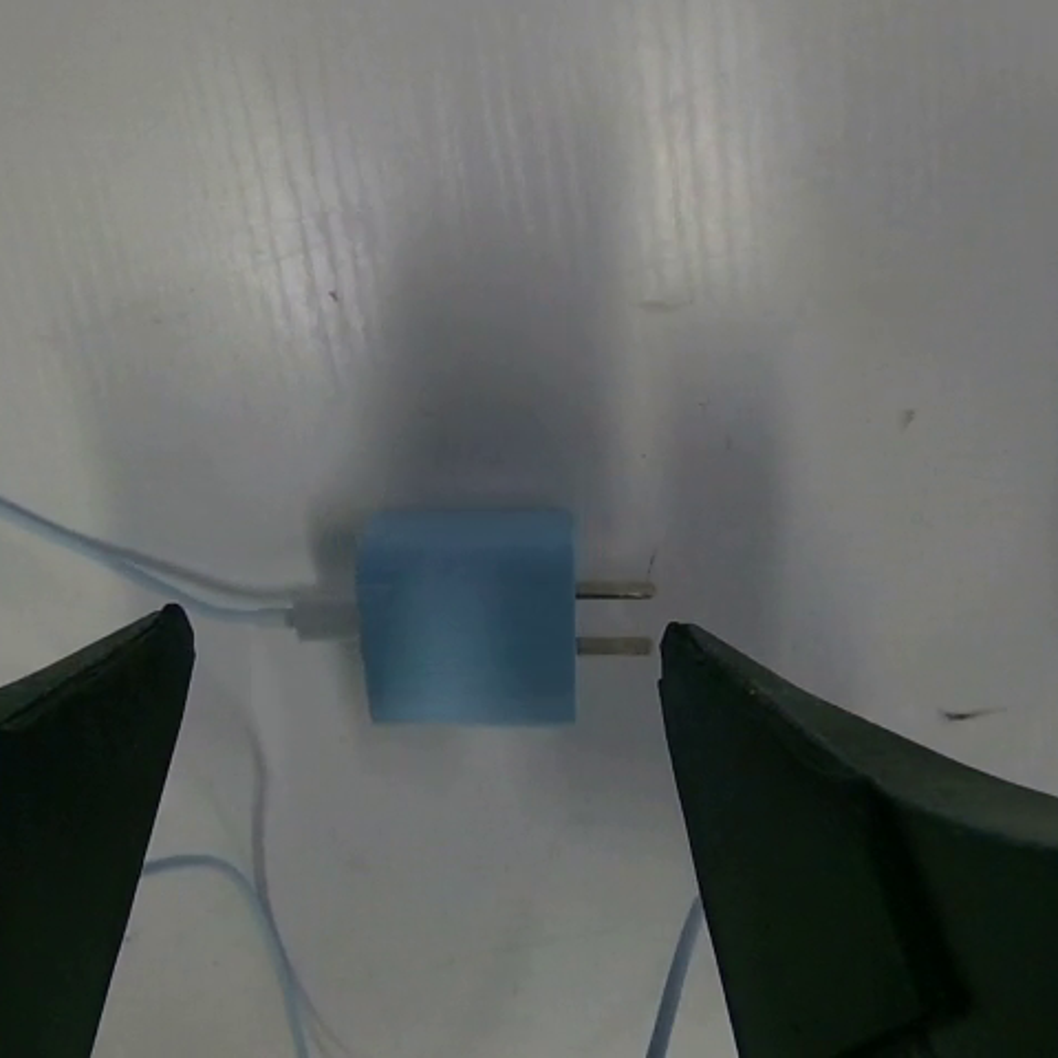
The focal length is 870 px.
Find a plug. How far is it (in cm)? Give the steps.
Position in the image: (468, 594)
Edge pixels: (504, 512), (504, 724)
Apparent span = 724 - 512 = 212 px
Actual span ~ 4.2 cm
Distance from the camera = focal length * actual span / apparent span = 870 * 4.2 / 212 = 17.2 cm
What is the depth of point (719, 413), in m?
0.168
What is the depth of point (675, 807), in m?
0.203
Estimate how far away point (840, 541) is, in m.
0.174
